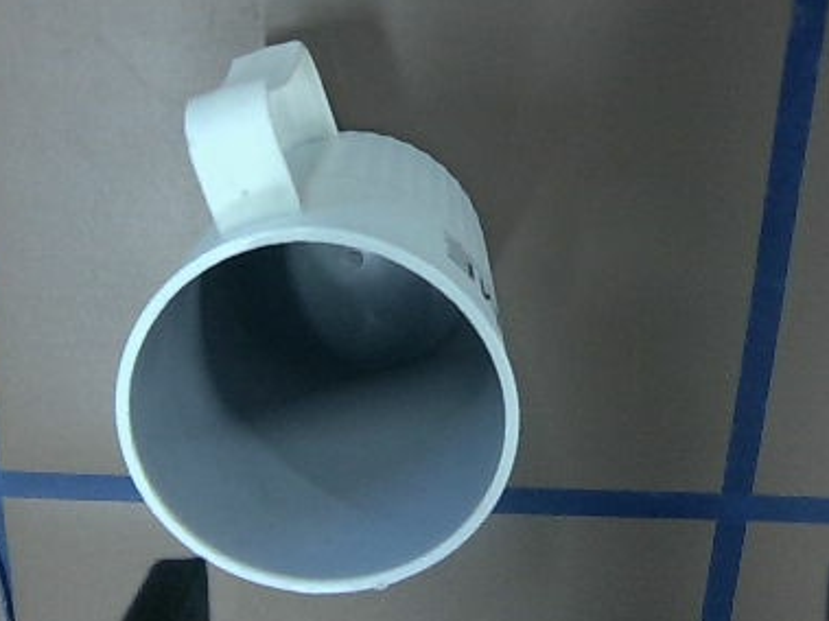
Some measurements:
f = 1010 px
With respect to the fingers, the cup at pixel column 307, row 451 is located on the left.
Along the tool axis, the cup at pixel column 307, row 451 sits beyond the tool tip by 8 cm.
